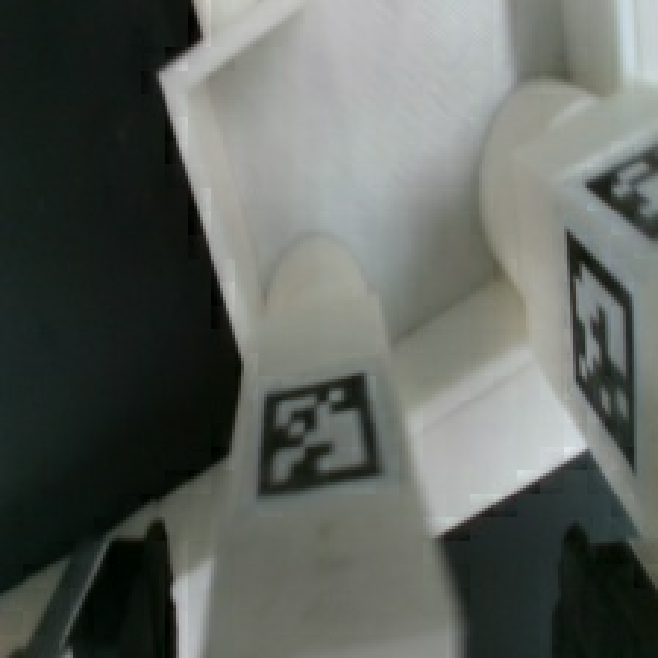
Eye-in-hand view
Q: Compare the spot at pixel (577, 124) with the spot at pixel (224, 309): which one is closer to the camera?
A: the spot at pixel (577, 124)
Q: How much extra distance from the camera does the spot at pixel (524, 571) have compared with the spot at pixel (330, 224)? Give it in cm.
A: 3.4 cm
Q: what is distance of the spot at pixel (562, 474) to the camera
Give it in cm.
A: 16.1 cm
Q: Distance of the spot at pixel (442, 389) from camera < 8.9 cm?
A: no
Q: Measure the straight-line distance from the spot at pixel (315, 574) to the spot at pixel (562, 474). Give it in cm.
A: 12.7 cm
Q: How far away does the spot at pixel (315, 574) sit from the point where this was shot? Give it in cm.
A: 6.4 cm
